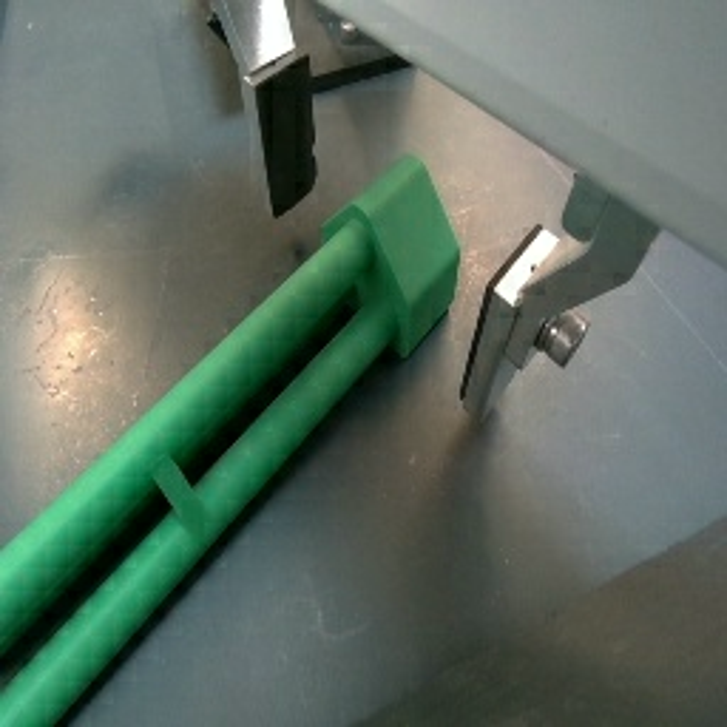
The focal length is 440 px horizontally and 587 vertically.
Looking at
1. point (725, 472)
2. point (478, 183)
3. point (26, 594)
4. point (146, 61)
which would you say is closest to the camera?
point (26, 594)

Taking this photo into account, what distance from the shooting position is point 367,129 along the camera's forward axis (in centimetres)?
21.2

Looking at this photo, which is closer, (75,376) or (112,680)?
(112,680)

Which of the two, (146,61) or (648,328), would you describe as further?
(146,61)

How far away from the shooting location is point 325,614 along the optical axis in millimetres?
112

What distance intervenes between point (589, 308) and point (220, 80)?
20.1 centimetres

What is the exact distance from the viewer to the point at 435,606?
112 mm

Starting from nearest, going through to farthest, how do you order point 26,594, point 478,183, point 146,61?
point 26,594
point 478,183
point 146,61

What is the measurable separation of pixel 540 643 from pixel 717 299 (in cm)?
12.3

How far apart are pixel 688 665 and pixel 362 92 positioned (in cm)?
21.5

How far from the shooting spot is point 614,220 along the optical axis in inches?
3.10

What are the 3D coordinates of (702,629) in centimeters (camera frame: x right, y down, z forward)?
(6.9, 3.9, 8.7)

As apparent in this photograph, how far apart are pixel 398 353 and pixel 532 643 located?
0.074 metres

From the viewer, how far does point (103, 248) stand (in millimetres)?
177

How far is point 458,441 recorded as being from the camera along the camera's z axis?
0.134 metres

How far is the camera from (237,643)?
109mm

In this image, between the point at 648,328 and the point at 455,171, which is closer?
the point at 648,328

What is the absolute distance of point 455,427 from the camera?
0.136 metres

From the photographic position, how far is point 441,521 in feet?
0.401

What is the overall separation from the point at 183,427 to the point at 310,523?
1.57 inches

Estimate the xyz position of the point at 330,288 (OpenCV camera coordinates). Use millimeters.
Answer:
(-7, -16, 128)

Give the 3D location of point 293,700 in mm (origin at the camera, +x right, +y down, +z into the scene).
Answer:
(-14, 59, 103)
